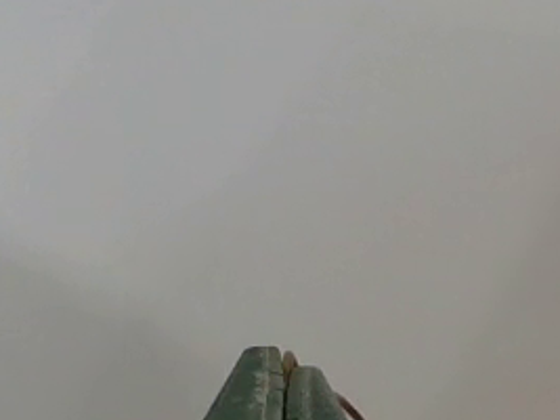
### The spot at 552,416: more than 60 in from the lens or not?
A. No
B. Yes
A.

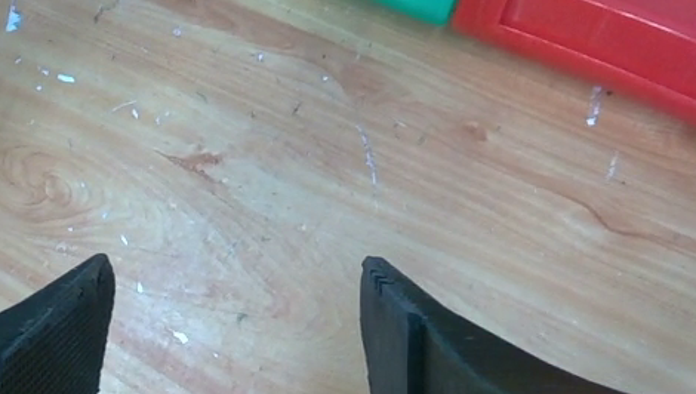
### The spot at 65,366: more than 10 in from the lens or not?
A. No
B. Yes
A.

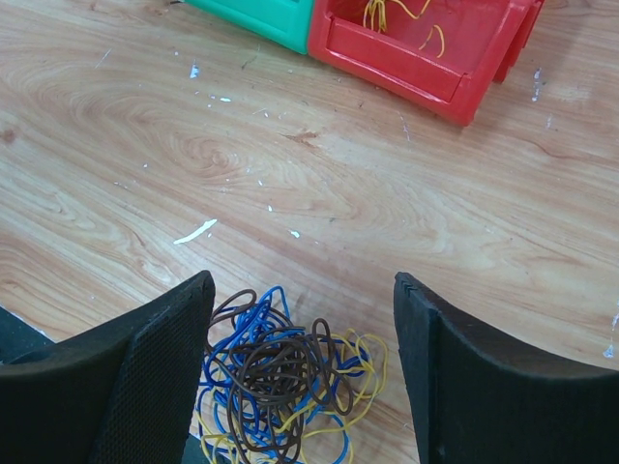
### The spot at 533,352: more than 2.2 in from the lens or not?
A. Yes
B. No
A.

